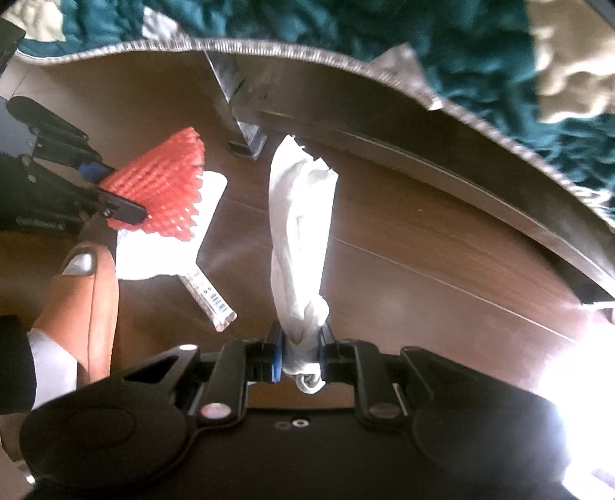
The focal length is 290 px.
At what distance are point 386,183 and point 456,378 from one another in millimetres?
263

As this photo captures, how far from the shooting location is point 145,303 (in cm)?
31.8

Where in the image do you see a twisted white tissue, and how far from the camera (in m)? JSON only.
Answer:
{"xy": [300, 231], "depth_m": 0.116}

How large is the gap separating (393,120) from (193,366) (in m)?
0.223

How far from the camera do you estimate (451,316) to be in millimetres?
280

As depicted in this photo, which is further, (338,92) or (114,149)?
(114,149)

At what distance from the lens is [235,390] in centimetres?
6.4

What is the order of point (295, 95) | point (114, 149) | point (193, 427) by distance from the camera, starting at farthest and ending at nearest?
point (114, 149), point (295, 95), point (193, 427)

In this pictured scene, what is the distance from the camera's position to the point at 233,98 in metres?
0.208

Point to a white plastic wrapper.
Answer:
(169, 246)

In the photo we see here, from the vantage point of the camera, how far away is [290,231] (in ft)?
0.376

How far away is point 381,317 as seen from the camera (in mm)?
284

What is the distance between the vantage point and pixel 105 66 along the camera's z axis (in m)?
0.376

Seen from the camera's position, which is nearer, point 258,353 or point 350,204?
point 258,353

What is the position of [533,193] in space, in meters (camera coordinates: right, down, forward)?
(0.213, -0.063, 0.196)

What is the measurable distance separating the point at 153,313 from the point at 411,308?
30.0 centimetres

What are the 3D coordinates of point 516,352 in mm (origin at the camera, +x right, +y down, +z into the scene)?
(261, 111, 268)

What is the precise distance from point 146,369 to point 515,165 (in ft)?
0.963

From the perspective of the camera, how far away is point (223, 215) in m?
0.312
